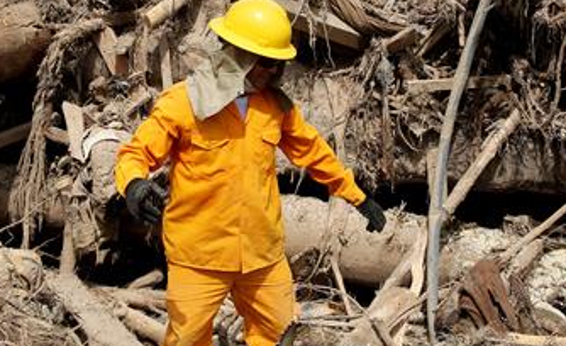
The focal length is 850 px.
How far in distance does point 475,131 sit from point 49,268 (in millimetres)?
3201

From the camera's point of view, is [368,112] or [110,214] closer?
[110,214]

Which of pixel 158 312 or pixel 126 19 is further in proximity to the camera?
pixel 126 19

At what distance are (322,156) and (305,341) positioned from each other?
1202mm

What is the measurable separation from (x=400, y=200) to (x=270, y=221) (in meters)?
2.89

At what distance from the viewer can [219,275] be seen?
399cm

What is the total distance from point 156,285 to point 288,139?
186 cm

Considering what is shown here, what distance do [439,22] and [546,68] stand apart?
0.83m

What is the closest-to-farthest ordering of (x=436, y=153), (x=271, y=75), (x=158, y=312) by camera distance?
(x=271, y=75), (x=158, y=312), (x=436, y=153)

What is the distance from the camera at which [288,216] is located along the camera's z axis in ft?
17.8

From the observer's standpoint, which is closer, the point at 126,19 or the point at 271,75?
the point at 271,75

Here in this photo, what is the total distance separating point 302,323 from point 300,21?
302 cm

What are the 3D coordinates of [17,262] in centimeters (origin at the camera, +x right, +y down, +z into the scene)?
(-138, 46, 443)

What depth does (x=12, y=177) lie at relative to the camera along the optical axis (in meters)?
5.75

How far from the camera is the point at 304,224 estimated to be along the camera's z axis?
5.42 meters

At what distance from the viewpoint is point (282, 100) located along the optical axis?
394 centimetres

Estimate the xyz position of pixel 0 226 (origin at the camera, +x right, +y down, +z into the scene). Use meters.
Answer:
(-1.80, 0.34, 5.42)

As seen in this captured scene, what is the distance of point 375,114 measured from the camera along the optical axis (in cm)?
617

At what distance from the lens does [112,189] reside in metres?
5.05

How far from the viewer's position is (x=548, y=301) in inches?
232

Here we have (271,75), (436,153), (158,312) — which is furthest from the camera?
(436,153)

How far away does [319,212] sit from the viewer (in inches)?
216

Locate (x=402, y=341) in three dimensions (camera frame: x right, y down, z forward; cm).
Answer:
(62, 87, 451)
